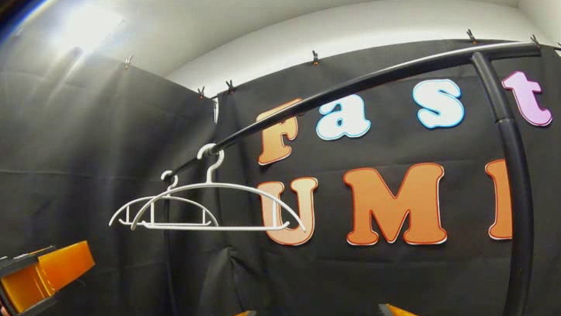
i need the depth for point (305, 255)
98.0 cm
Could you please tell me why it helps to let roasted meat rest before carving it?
Resting helps the meat keep more of its juices when it is cut.
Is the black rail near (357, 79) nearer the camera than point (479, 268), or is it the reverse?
the black rail near (357, 79)
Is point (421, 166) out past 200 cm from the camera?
no
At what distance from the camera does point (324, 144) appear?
109.7 cm
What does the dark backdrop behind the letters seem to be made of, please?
It seems to be made of fabric.
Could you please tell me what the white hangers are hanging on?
On the black rail.
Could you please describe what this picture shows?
White hangers hang from a black rail in front of dark cloth decorated with large colourful letters, with orange gripper parts visible at the edges.
